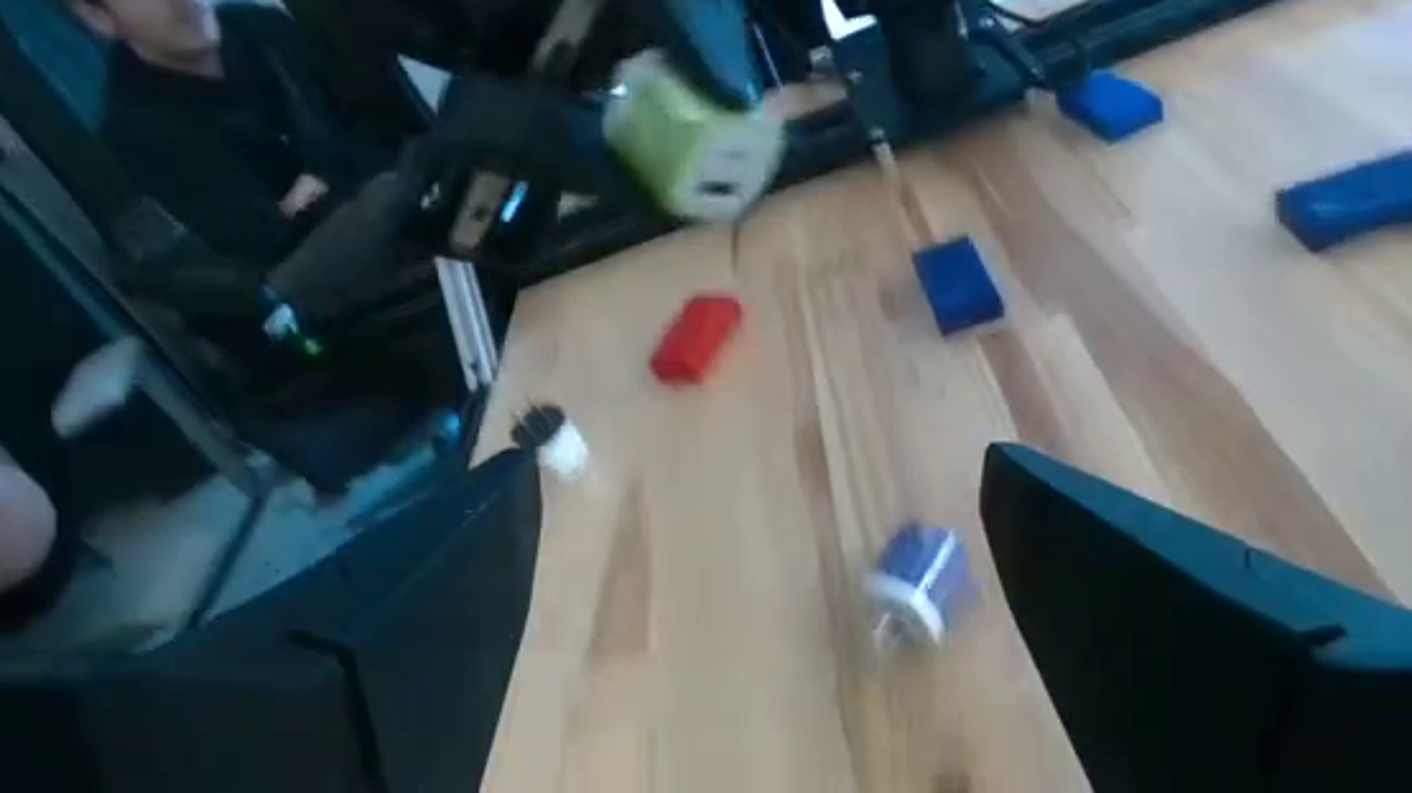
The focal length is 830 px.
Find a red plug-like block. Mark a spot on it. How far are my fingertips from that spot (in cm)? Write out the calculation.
Where the fingertips would meet: pixel (780, 474), depth ≈ 10.9 cm
Red plug-like block: pixel (702, 330), depth ≈ 50.4 cm
Forward = object depth - fingertip depth = 50.4 - 10.9 = 39.5 cm
Right of the fingertips ≈ -1.0 cm
Down from the fingertips ≈ -2.1 cm
Straight-line distance = √(forward² + right² + down²) = √(39.5² + (-1.0)² + (-2.1)²) = 39.6 cm
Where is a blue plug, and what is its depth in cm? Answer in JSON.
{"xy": [957, 284], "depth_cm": 43.7}
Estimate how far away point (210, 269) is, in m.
0.667
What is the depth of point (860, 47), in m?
0.688
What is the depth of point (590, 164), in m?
0.216
